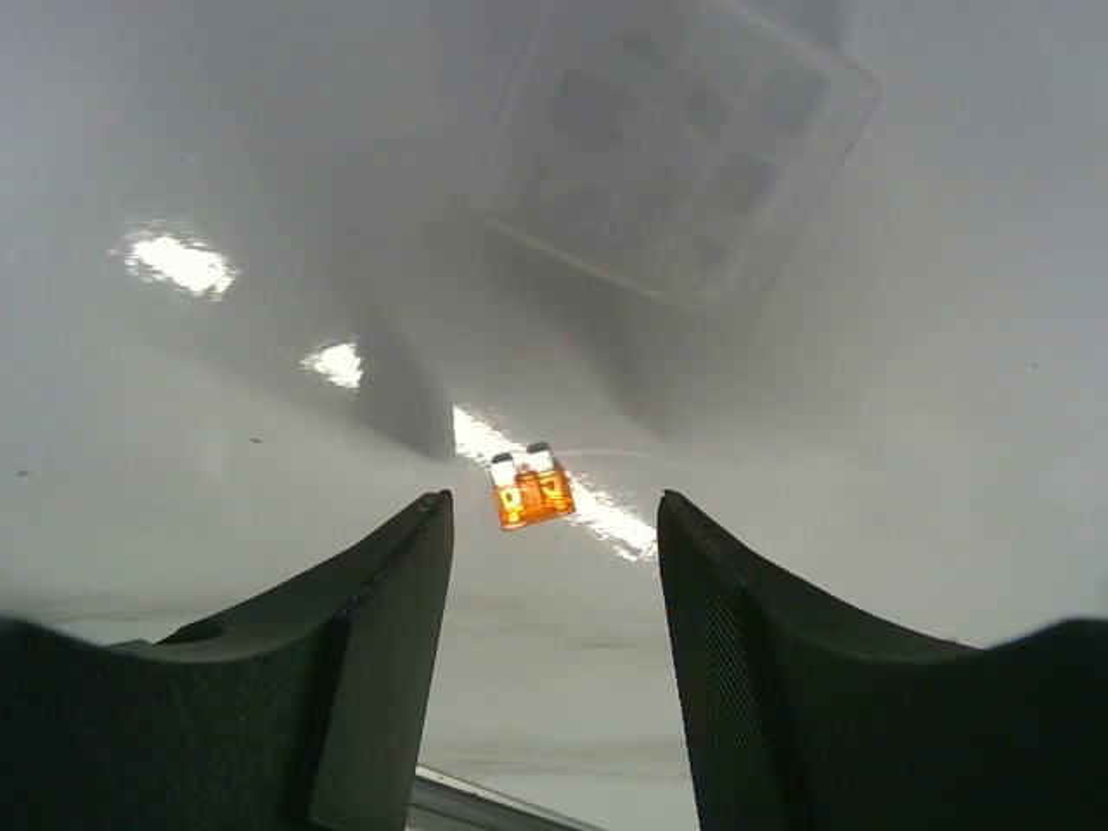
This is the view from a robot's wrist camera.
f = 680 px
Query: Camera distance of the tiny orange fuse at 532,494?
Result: 6.6 inches.
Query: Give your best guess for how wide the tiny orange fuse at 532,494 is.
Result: 0.7 inches.
